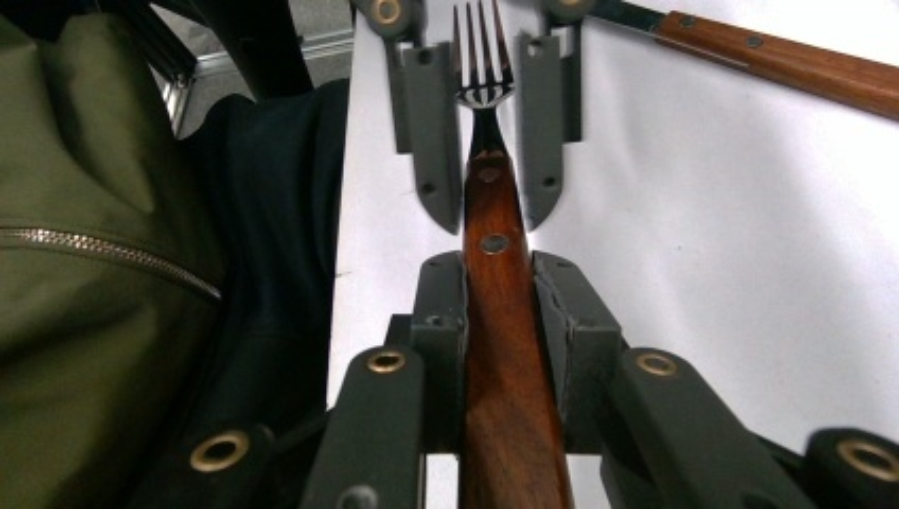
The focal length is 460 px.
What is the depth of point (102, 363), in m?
0.206
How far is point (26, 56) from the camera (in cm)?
22.5
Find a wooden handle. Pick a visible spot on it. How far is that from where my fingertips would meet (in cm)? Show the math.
Where the fingertips would meet: at (485, 290), depth ≈ 11.2 cm
Wooden handle: at (857, 81), depth ≈ 16.4 cm
Ahead = object depth - fingertip depth = 16.4 - 11.2 = 5.2 cm
Right of the fingertips ≈ 13.8 cm
Down from the fingertips ≈ -7.1 cm
Straight-line distance = sqrt(ahead^2 + right^2 + down^2) = sqrt(5.2^2 + 13.8^2 + (-7.1)^2) = 16.4 cm
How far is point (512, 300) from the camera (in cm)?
8.8
